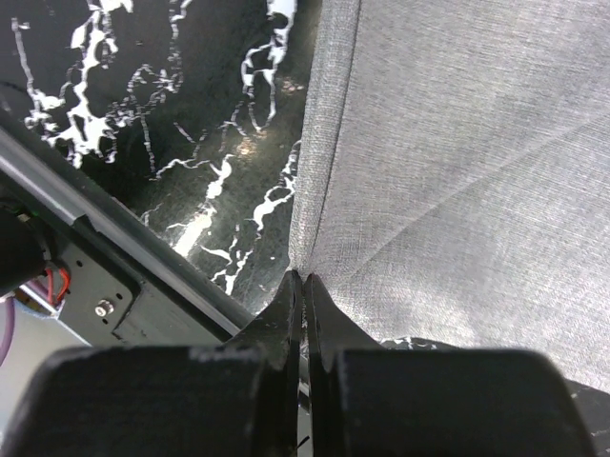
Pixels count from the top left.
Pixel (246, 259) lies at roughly 250 mm from the camera.
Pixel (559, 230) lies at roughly 179 mm from the camera.
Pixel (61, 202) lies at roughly 284 mm from the camera.
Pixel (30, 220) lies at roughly 278 mm from the camera.
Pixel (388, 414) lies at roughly 30 mm from the camera.
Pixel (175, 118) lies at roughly 219 mm from the camera.
